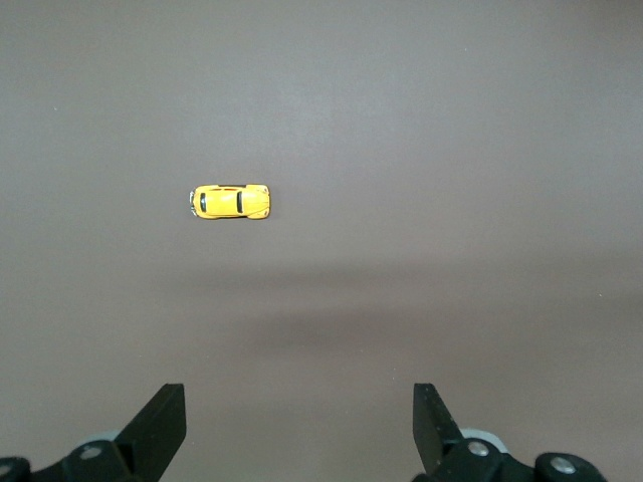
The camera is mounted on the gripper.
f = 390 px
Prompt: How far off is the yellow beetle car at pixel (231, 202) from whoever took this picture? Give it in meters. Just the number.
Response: 0.529

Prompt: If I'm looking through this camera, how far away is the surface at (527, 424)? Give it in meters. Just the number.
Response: 0.630

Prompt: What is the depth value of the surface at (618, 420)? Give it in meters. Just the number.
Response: 0.634

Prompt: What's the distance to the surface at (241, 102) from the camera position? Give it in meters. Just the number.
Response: 0.535

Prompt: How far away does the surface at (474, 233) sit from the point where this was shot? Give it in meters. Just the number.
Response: 0.575

